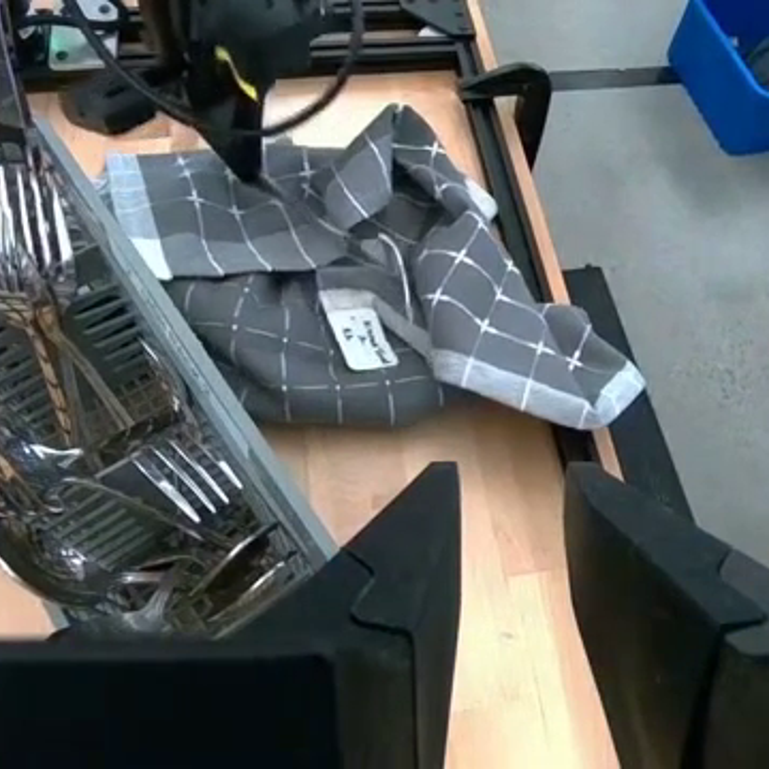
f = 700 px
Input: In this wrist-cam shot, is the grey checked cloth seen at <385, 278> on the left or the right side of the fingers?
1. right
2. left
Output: 2.
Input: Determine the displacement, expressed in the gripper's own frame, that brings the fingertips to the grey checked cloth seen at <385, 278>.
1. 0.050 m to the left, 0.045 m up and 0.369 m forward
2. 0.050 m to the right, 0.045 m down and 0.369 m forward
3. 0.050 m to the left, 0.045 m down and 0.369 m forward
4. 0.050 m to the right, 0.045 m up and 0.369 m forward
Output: 3.
